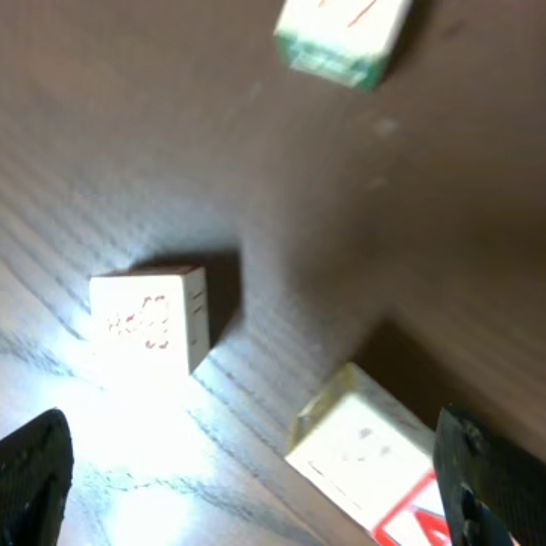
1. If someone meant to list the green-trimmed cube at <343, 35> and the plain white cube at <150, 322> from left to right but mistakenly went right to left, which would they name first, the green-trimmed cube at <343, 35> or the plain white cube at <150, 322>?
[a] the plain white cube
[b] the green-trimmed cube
[b] the green-trimmed cube
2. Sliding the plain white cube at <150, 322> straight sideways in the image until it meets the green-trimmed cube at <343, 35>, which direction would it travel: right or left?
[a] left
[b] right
[b] right
